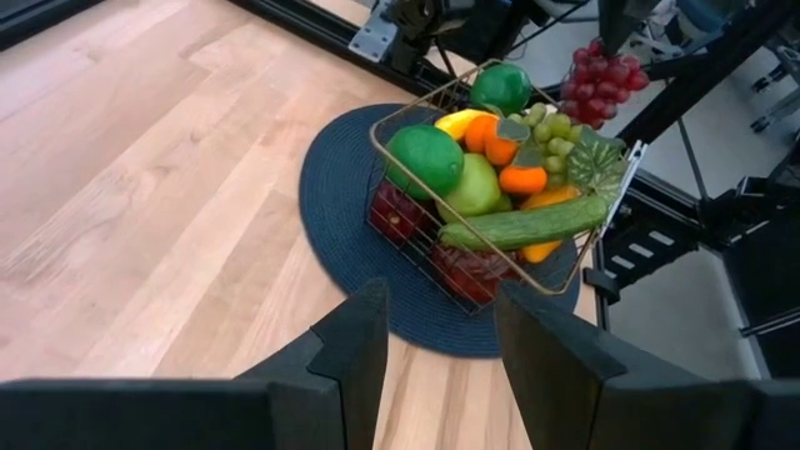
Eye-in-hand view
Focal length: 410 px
<question>How much lateral travel brings the tool tip in line with the basket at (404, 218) in metres?</question>
<answer>left: 0.01 meters</answer>
<question>The basket: how far in front of the fingers, along the direction the hand points in metres?</question>
<answer>0.29 meters</answer>
<question>How far away from the viewer does the produce at (501, 86) sit in metres?</question>
<answer>0.48 meters</answer>
<question>Relative to the hand, does the produce at (501, 86) fall on the left or right?</question>
<answer>right</answer>
<question>How far to the left or right of where the gripper is pointing is the cucumber in metres?</question>
<answer>right: 0.09 meters</answer>
<question>As viewed from the wrist camera, by how much is the produce at (501, 86) above or below the gripper's line in metres?</question>
<answer>up: 0.05 meters</answer>
<question>How far does the arm still need to advance before the fingertips are even with the cucumber in metres?</question>
<answer>0.25 meters</answer>
